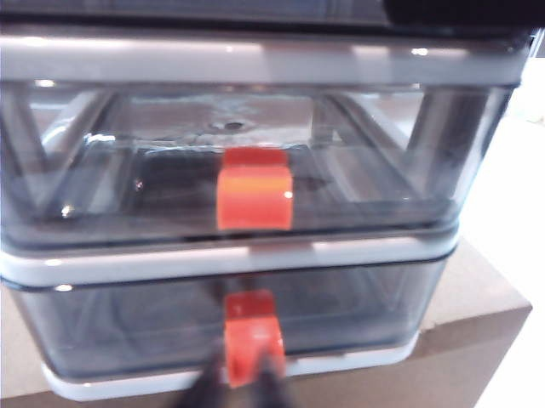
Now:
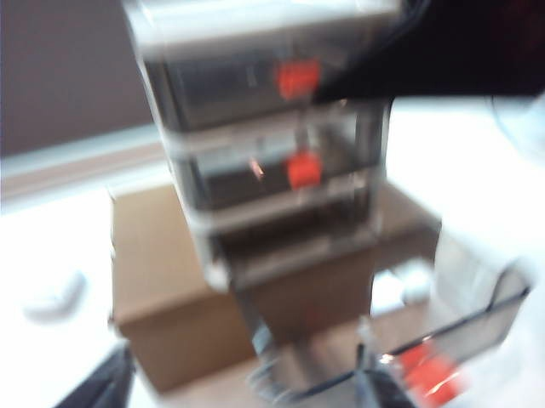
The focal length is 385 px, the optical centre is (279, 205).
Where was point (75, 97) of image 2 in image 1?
hidden
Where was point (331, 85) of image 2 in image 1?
moved
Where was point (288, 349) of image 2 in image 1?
out of view
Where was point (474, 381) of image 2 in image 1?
out of view
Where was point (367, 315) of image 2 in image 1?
out of view
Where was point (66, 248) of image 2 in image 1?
out of view
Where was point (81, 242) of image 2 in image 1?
out of view
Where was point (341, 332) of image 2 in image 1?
out of view
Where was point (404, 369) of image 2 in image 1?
out of view
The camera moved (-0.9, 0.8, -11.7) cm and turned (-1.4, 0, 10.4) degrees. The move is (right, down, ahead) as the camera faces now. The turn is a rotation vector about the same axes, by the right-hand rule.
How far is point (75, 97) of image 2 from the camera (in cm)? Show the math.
Match in image 1: hidden, so can't triangulate
Depth by eye ≈ 59.1 cm
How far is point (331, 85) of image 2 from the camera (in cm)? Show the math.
Match in image 1: it moved, so can't triangulate
Depth by eye ≈ 18.0 cm
